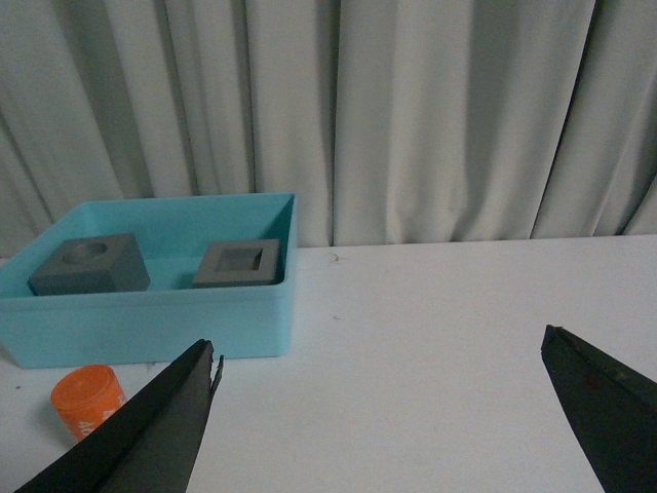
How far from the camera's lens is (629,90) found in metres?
0.518

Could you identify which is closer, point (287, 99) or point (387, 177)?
point (287, 99)

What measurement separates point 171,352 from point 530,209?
0.546m

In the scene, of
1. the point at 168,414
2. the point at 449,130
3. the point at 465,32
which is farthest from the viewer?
the point at 449,130

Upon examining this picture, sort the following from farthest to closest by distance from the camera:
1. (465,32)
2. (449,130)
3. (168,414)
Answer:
(449,130)
(465,32)
(168,414)

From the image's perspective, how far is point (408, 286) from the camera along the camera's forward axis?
0.564 metres

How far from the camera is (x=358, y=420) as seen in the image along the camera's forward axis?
38.4 cm

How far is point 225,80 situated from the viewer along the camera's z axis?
50.8 cm

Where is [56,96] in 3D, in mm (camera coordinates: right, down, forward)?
(-350, -200, 520)

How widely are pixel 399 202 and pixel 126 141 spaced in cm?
40.3

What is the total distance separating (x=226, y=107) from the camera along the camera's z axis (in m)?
0.524

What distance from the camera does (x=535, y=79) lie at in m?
0.514

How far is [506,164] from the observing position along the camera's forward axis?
1.920 ft

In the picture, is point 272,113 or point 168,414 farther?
point 272,113

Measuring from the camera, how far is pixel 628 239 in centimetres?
64.8

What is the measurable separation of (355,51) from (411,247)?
0.301m

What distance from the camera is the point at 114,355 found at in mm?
441

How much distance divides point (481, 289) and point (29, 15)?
65.0 centimetres

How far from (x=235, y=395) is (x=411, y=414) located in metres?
0.175

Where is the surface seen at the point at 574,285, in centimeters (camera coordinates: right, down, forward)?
(33.5, 4.6, 55.4)

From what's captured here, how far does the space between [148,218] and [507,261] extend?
1.758 feet

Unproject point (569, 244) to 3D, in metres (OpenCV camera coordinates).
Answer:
(0.380, -0.010, 0.642)

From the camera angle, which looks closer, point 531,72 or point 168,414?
point 168,414
